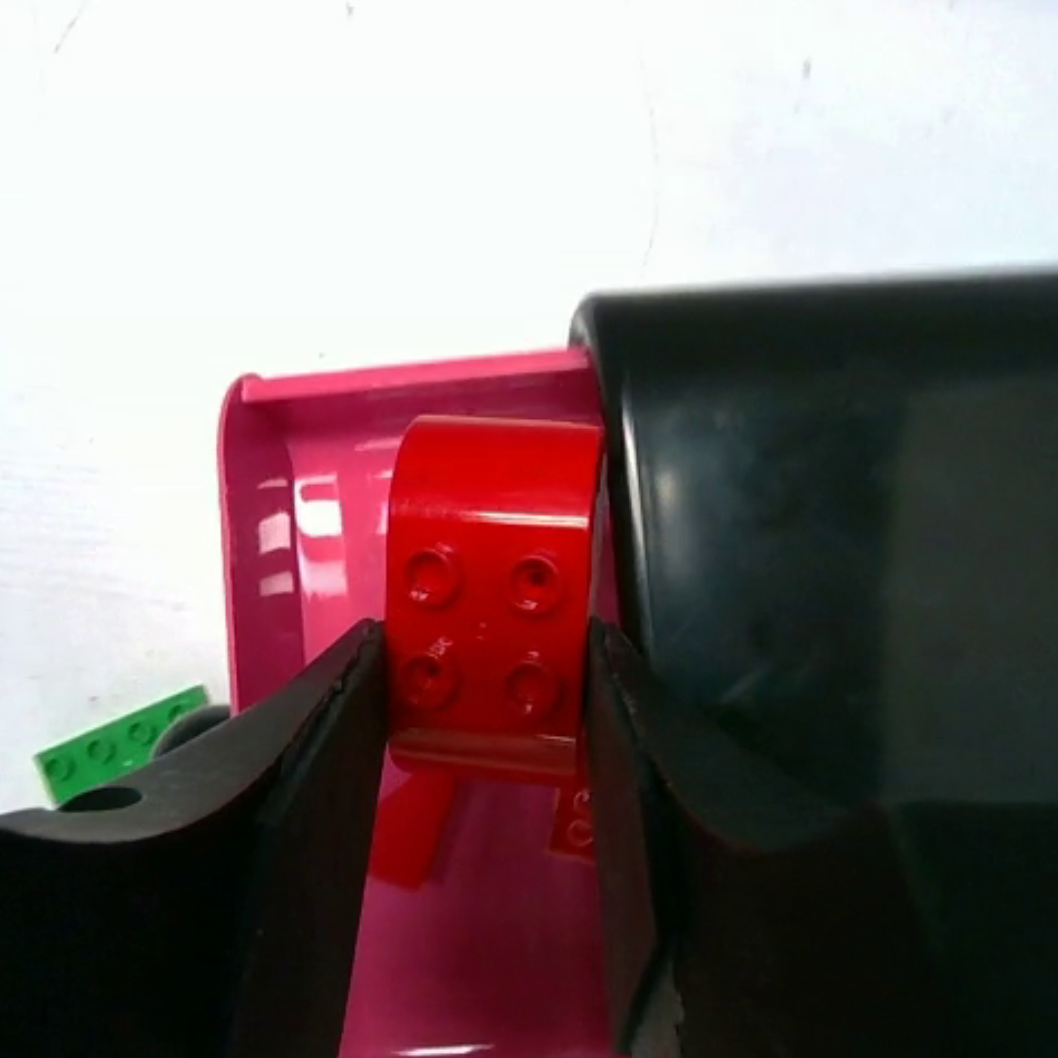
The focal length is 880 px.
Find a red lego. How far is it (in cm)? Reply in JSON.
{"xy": [492, 532], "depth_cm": 13.7}
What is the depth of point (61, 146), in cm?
34.8
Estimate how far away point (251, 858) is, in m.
0.074
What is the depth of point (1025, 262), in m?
0.366
